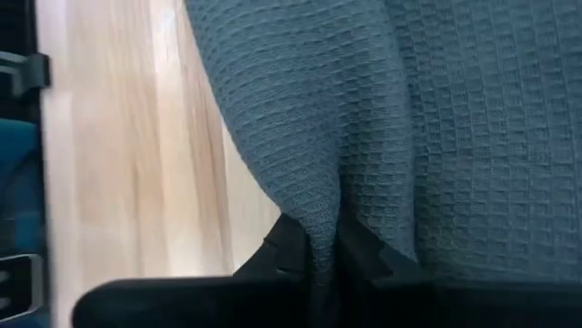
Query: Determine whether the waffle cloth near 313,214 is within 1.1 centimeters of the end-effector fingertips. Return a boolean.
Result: false
